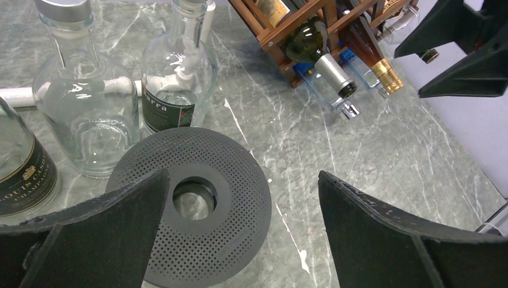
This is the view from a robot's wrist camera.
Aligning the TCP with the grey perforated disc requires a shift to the left.
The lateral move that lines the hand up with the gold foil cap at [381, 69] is 0.239 m to the right.
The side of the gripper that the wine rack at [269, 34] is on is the right.
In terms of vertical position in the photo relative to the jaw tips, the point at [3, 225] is further down.
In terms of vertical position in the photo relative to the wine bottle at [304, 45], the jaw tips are further down.
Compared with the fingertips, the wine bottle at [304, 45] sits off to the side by 0.080 m to the right.
